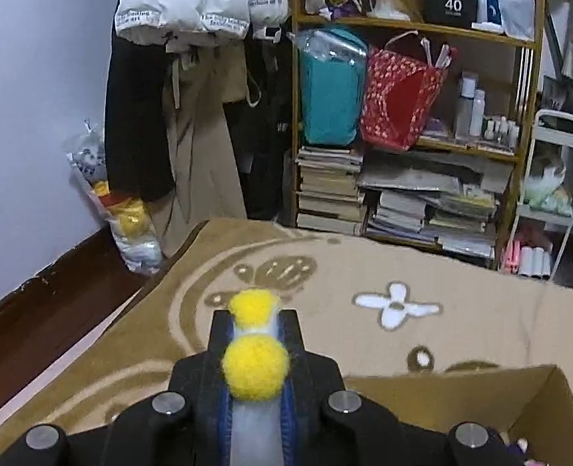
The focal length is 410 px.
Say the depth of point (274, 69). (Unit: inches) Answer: 48.0
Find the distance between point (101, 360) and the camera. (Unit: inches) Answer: 17.0
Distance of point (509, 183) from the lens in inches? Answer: 43.3
